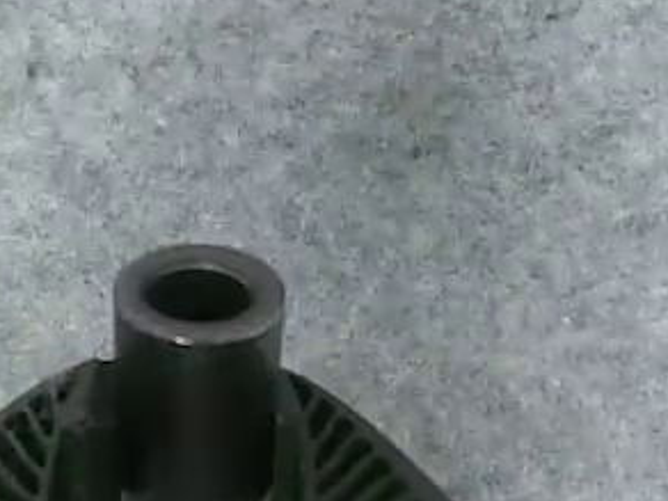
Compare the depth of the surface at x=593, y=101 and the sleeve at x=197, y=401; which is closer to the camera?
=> sleeve at x=197, y=401
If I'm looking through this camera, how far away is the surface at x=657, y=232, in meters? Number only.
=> 0.287
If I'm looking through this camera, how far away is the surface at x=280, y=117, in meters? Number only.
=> 0.283
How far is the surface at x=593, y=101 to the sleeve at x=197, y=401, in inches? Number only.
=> 8.1
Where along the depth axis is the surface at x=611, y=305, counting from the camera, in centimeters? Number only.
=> 28.3
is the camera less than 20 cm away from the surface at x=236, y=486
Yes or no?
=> Yes
